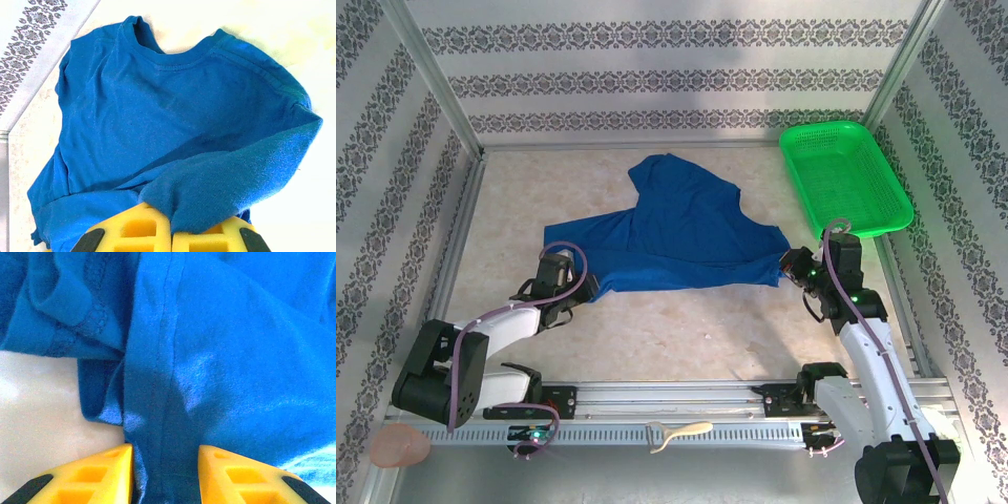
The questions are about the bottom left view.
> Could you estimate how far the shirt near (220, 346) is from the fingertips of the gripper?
5.4 centimeters
